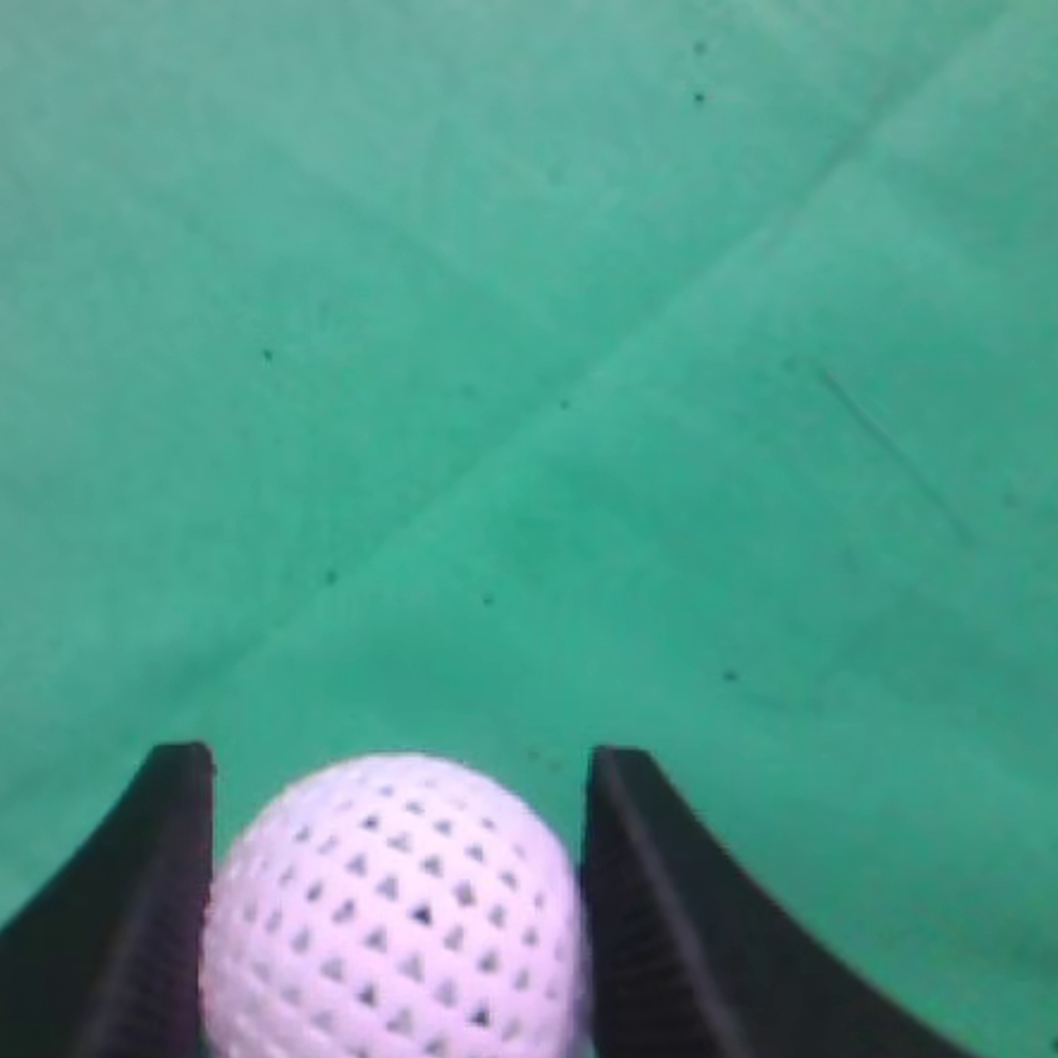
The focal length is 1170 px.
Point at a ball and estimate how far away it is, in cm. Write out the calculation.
Position in the image: (392, 949)
Edge pixels: (204, 949), (583, 949)
Apparent size = 583 − 204 = 379 px
True size ≈ 3.3 cm
Depth = focal length × true size ÷ apparent size = 1170 × 3.3 ÷ 379 = 10.2 cm
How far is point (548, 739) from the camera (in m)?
0.15
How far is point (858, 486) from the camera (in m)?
0.15
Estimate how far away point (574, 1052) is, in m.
0.10
